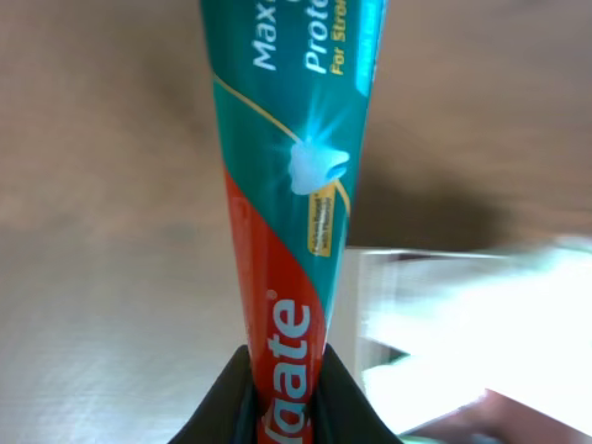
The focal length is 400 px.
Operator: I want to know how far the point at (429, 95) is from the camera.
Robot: 36.9 centimeters
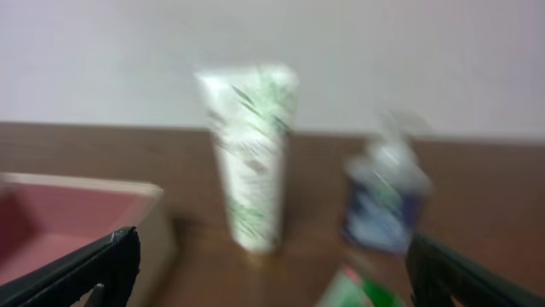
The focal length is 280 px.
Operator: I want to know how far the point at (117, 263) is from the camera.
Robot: 8.5 centimeters
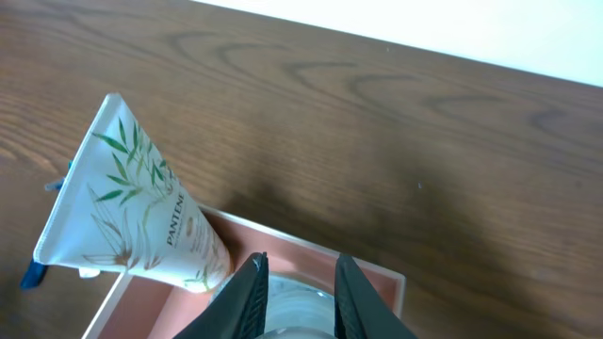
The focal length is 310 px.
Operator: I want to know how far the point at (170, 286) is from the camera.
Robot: 28.5 centimeters
